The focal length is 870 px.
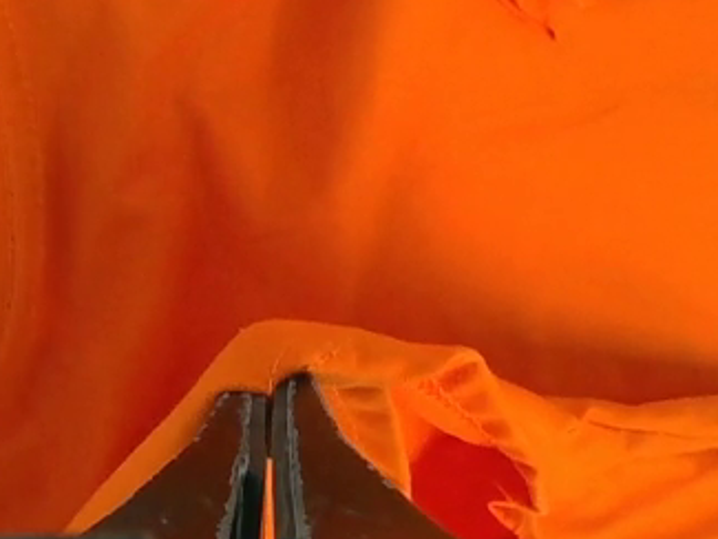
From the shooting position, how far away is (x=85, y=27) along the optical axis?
0.705ft

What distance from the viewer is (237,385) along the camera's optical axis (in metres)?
0.126

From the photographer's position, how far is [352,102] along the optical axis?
0.248m

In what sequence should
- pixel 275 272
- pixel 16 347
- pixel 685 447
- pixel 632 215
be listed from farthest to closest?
1. pixel 685 447
2. pixel 632 215
3. pixel 275 272
4. pixel 16 347

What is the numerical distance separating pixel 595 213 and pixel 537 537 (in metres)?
0.124

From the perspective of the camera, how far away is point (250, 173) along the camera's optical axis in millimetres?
246

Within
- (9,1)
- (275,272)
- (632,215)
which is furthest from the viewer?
(632,215)

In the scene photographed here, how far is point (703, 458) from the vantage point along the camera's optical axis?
380mm

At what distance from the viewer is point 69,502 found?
9.92 inches

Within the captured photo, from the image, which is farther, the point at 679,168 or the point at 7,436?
the point at 679,168

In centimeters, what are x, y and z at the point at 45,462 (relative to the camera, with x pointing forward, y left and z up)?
(24.7, 9.2, -5.7)

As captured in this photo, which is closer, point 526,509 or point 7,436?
point 7,436

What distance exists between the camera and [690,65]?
0.315m

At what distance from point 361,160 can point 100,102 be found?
77mm

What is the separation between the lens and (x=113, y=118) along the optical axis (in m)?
0.225

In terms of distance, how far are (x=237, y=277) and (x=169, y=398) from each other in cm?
4.3

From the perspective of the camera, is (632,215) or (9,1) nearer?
(9,1)

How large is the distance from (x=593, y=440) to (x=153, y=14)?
0.741 ft

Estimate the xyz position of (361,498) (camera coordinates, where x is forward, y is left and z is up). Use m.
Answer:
(0.086, 0.000, -0.023)

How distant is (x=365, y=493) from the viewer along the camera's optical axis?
0.288 feet

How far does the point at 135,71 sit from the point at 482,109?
0.369ft

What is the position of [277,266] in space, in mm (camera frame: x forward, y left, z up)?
(262, 25, 1)

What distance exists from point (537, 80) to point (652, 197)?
7.2 centimetres
